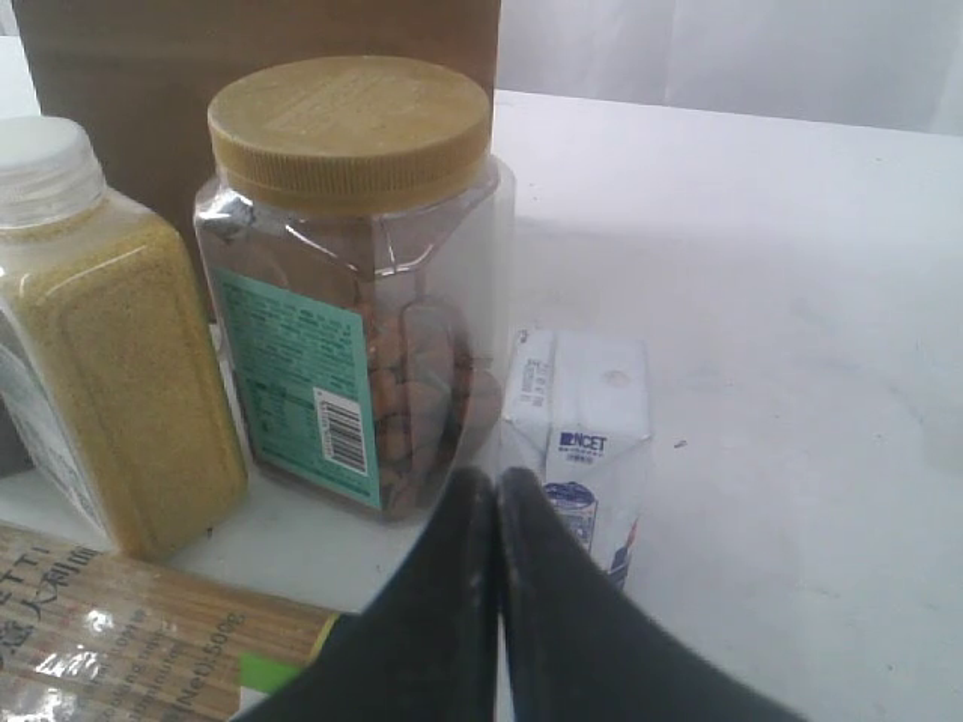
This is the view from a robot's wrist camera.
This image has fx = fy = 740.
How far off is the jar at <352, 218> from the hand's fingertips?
The gap is 14.4 cm.
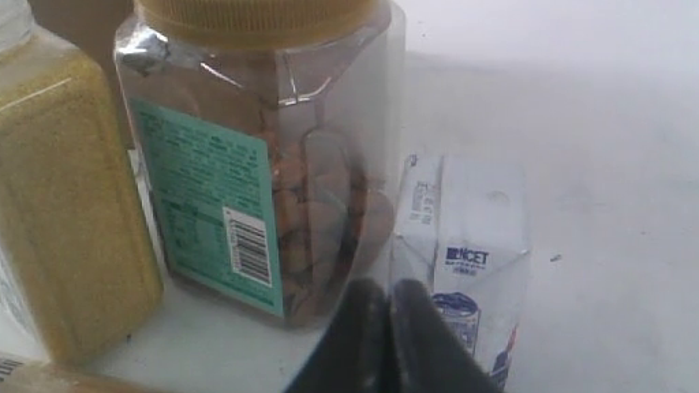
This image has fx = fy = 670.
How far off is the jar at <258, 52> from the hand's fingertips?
The gap is 14.1 cm.
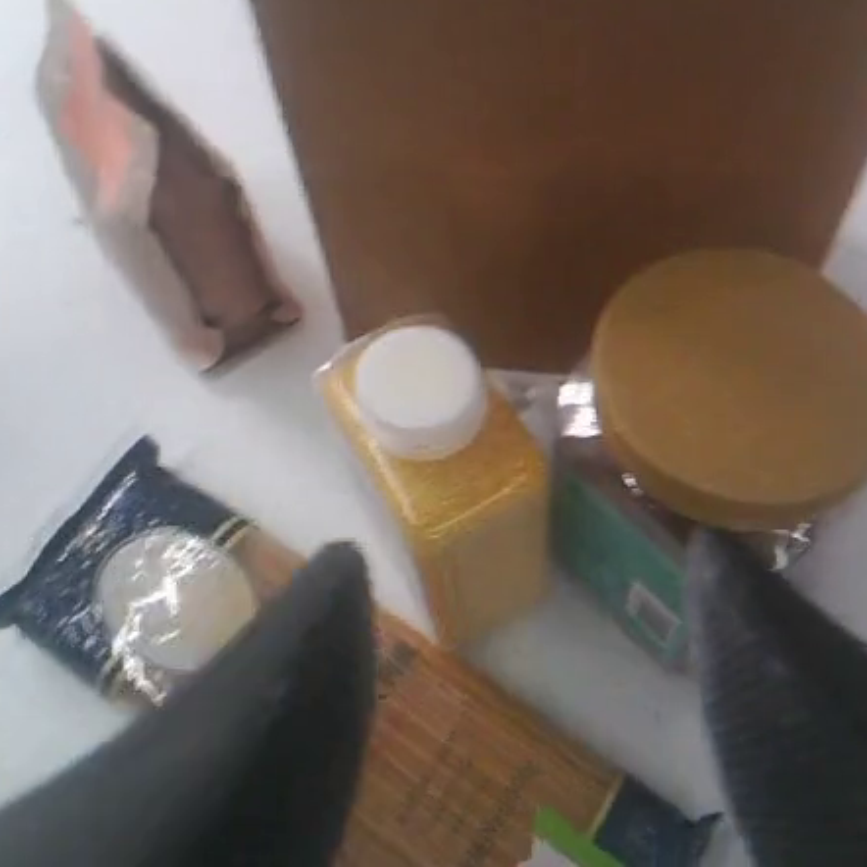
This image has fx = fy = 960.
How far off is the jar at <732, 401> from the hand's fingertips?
The gap is 18.5 cm.
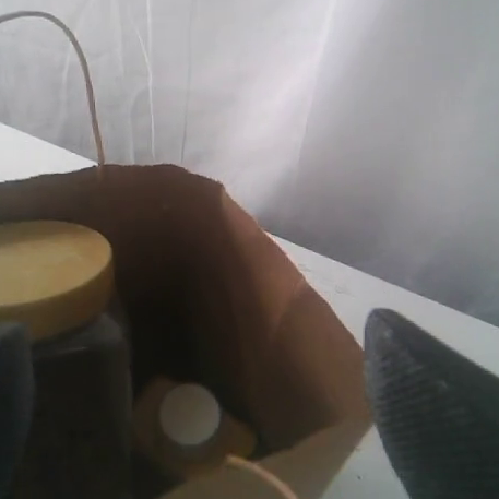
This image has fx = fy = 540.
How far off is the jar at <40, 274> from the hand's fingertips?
The gap is 14.0 cm.
